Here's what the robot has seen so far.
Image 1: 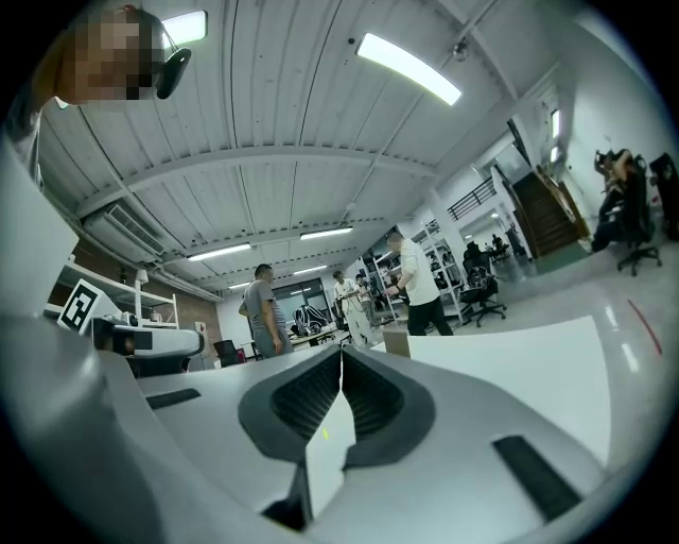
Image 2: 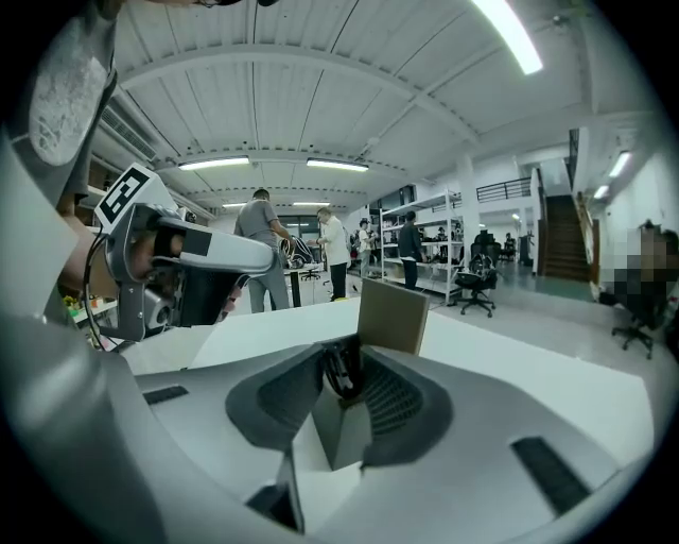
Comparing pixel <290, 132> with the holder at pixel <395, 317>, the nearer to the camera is the holder at pixel <395, 317>.
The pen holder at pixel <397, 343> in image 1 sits 0.31m from the camera.
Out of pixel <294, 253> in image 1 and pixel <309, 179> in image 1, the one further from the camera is pixel <294, 253> in image 1.
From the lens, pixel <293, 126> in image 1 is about 1.36m away.
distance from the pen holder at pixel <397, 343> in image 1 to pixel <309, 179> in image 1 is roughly 2.53m
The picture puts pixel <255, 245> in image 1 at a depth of 3.46m.
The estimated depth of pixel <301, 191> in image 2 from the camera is 4.46m.
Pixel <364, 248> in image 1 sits 5.24m from the camera.
